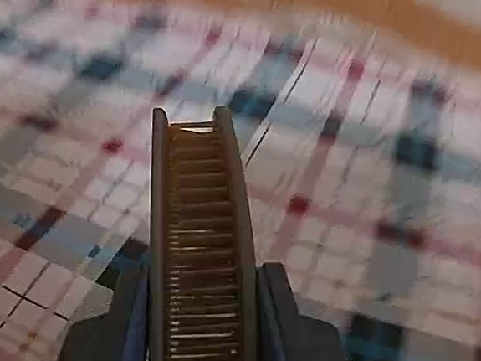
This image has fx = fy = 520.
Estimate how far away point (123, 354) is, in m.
0.087
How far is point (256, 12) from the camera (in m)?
0.322
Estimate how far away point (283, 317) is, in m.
0.096
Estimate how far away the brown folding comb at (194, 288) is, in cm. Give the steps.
Actual span ≈ 2.3 cm
Endpoints: (150, 288), (255, 288)
Span in pixels = 255 - 150 = 105 px
Distance = focal length * actual span / span in pixels = 520 * 2.3 / 105 = 11.4 cm
